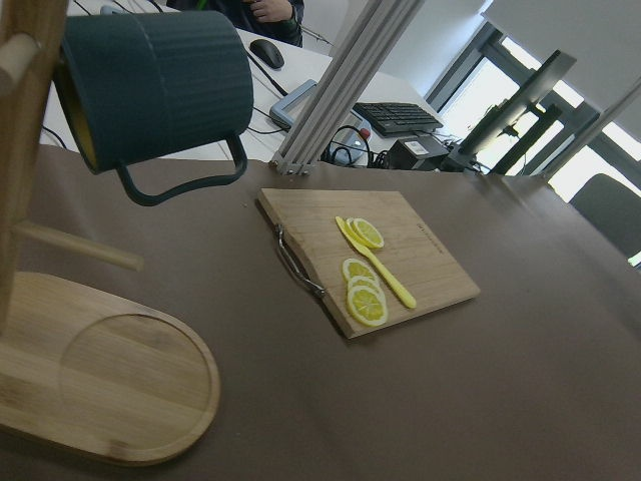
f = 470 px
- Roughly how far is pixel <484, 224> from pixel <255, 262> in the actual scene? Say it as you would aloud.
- sixty-four centimetres
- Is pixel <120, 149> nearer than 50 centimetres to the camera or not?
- yes
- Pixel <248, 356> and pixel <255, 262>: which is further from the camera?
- pixel <255, 262>
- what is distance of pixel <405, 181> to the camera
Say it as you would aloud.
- ninety-six centimetres
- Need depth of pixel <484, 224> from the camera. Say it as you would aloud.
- one hundred two centimetres
